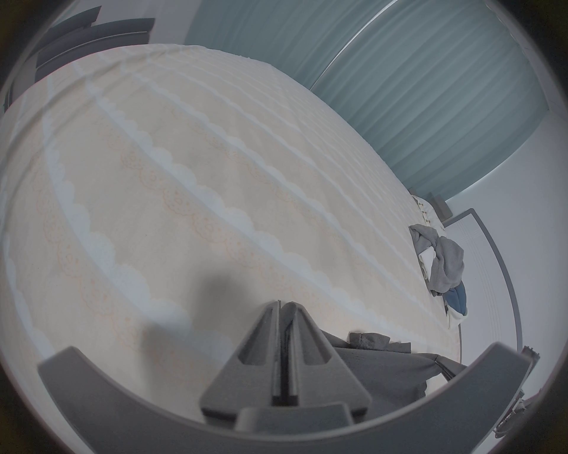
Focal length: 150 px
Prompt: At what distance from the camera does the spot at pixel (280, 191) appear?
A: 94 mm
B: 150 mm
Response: B

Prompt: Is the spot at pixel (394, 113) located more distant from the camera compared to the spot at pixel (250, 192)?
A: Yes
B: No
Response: A

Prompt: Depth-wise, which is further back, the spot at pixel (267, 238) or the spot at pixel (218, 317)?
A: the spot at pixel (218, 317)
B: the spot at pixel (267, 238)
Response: B

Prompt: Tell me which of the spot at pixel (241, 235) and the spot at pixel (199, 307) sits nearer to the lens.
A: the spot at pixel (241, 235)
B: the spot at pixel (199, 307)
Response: B

